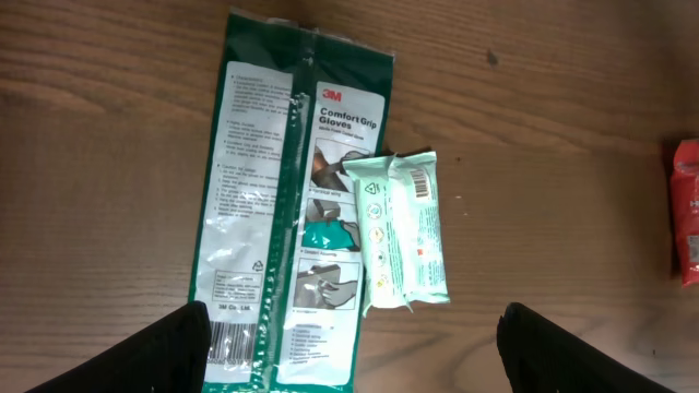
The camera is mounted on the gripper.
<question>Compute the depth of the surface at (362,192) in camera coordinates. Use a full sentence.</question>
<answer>The distance from the camera to the surface at (362,192) is 27.9 centimetres.</answer>
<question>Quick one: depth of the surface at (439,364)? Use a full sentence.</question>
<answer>The z-distance from the camera to the surface at (439,364) is 32.6 centimetres.</answer>
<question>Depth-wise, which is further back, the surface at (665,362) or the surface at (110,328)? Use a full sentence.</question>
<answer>In terms of distance to the camera, between the surface at (665,362) and the surface at (110,328) the larger belongs to the surface at (665,362).</answer>
